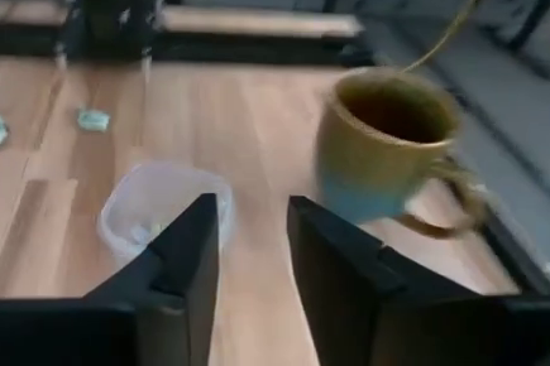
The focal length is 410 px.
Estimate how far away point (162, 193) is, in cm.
33.2
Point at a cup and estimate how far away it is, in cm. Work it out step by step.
Location: (391, 115)
Opposite edges: (393, 217), (419, 77)
Span in the image = √((419 - 393)² + (217 - 77)²) = 142 px
Real span ≈ 12.0 cm
Depth = focal length × real span / span in the image = 410 × 12.0 / 142 = 34.6 cm
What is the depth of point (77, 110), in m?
0.455
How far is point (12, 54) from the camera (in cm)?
52.8
